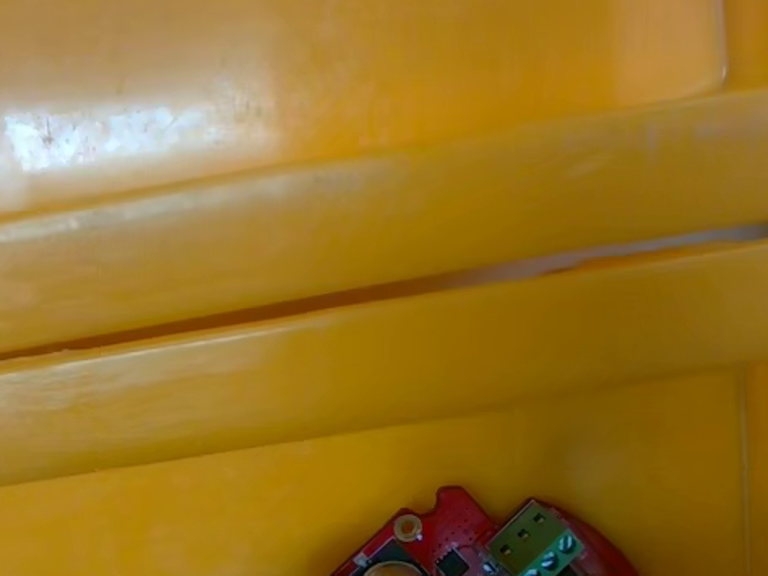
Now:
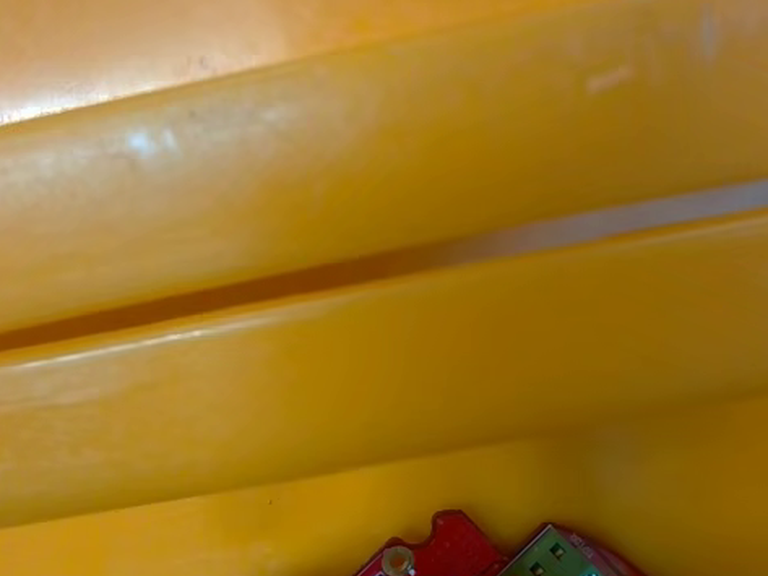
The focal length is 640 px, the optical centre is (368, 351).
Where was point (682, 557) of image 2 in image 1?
[642, 528]
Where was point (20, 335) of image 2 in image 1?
[181, 323]
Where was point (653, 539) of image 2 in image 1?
[618, 513]
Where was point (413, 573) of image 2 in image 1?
[420, 537]
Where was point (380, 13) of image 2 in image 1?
[406, 76]
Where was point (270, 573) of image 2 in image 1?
[297, 538]
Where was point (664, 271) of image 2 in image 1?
[624, 291]
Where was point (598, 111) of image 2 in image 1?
[582, 184]
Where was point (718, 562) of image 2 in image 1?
[671, 533]
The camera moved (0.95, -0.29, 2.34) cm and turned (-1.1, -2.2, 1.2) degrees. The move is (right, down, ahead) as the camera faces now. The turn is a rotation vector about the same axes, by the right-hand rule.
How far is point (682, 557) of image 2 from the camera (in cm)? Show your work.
Same point in image 1: (642, 528)
Lens distortion: small
Corrected for the turn = (642, 528) rotated by (1.1, 2.2, -1.2) degrees = (674, 512)
Parallax in y = 512 - 557 = -45 px
Pixels from centre = 512 - 351 = 161 px
Depth = (focal length × move down - pixels from centre × move ahead) / parallax = (640 × (-0.29) - 161 × 2.34) / (-45) = (-185.6 - 376.74) / (-45) = -562.34 / (-45) = 12.5 cm
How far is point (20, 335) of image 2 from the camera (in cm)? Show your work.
Same point in image 1: (181, 323)
Lens distortion: small
Corrected for the turn = (181, 323) rotated by (1.1, 2.2, -1.2) degrees = (207, 315)
Parallax in x = 207 - 20 = 187 px
Pixels from centre = 207 - 368 = -161 px
Depth = (focal length × move right - pixels from centre × move ahead) / parallax = (640 × 0.95 - (-161) × 2.34) / 187 = (608 - (-376.74)) / 187 = 984.74 / 187 = 5.3 cm
